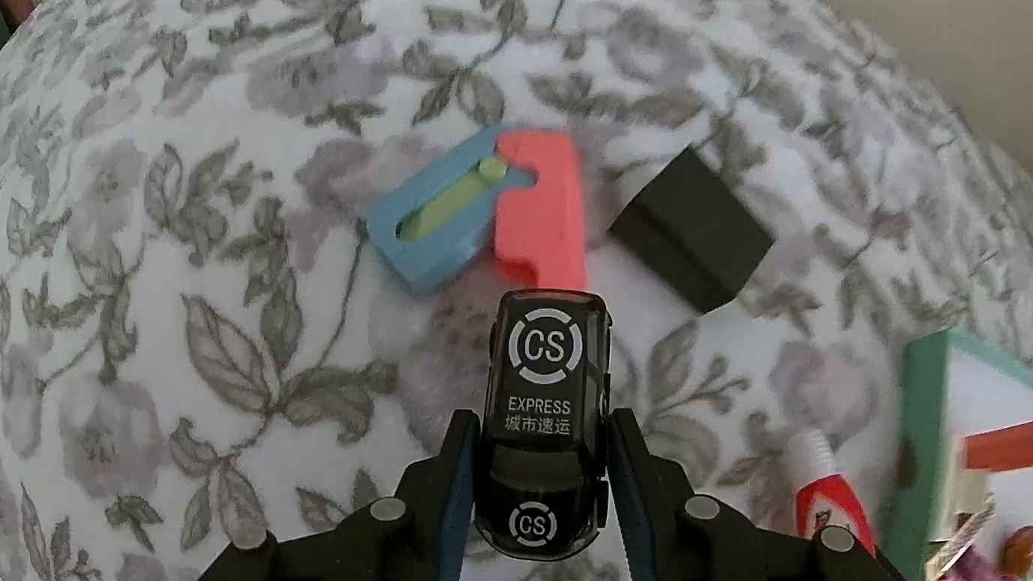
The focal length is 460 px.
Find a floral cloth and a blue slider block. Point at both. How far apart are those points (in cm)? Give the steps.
Floral cloth: at (184, 356), depth ≈ 13.5 cm
Blue slider block: at (433, 224), depth ≈ 14.9 cm
Difference in the image plane ≈ 10.9 cm
Depth difference = 14.9 - 13.5 = 1.4 cm
Distance = sqrt(difference in the image plane^2 + depth difference^2) = sqrt(10.9^2 + 1.4^2) = 11.0 cm
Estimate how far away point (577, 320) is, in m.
0.11
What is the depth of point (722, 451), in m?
0.15
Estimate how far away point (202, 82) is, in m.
0.17
